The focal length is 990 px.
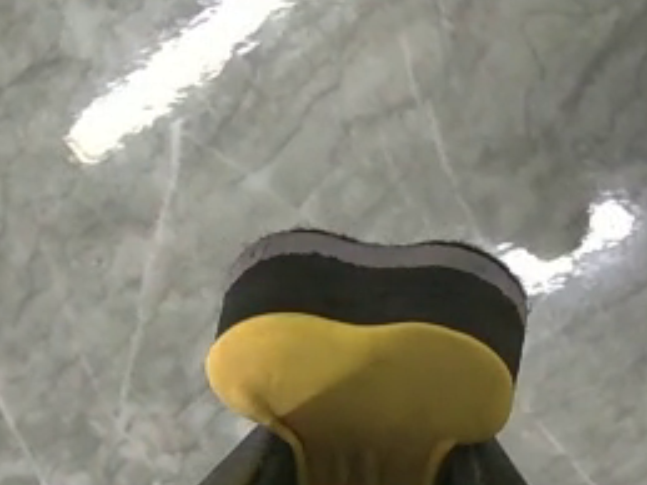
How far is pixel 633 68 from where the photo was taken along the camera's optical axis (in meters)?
0.188

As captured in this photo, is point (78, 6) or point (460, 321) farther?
point (78, 6)

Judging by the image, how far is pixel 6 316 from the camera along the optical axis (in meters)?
0.268

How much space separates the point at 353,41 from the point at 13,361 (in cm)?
13.5

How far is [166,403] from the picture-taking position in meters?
0.262

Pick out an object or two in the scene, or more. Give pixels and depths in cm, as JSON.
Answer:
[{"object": "eraser", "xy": [363, 361], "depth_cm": 11.4}]

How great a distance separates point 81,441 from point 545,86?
0.537 feet

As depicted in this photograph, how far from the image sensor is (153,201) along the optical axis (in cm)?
23.7

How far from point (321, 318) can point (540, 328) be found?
0.114 metres

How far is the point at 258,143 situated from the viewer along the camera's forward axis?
0.222m

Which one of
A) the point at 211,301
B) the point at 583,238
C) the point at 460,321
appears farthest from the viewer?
the point at 211,301

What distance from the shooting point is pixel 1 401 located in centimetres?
28.2

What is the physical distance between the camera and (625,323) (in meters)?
0.209

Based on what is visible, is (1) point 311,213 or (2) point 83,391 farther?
(2) point 83,391

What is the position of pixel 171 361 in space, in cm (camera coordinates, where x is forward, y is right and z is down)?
(25.5, -3.9, 3.1)

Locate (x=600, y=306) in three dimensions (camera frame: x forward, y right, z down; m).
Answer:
(0.209, 0.060, 0.014)

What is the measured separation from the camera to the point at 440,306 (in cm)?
11.2

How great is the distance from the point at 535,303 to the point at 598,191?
0.097 ft
